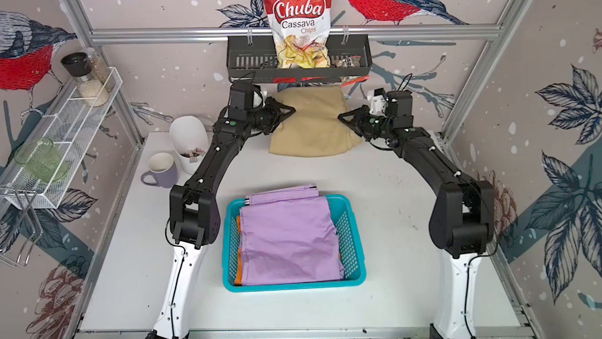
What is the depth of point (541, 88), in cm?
83.1
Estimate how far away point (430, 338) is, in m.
0.70
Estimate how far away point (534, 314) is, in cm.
87.2
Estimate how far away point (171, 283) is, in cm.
67.1
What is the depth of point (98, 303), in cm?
86.9
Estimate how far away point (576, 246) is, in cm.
74.6
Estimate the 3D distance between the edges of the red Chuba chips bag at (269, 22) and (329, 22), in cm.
15.6
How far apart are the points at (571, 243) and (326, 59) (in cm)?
73.8
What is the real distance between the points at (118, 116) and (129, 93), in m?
0.09
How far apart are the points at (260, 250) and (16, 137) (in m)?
0.63
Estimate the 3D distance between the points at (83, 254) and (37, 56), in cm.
54.6
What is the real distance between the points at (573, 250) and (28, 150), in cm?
125.3
